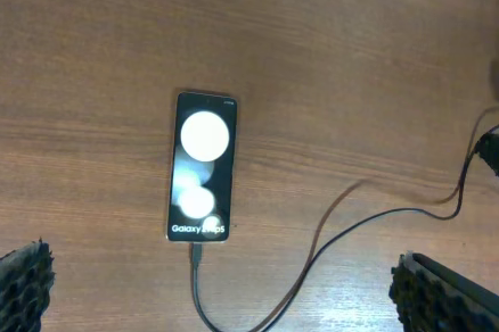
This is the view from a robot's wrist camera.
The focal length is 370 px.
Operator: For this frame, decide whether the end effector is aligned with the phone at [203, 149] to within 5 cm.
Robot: No
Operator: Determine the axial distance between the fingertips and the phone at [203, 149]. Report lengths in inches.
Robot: Around 11.8 in
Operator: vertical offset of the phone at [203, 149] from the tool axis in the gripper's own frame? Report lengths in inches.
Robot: Down 4.8 in
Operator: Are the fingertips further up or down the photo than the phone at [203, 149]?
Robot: Down
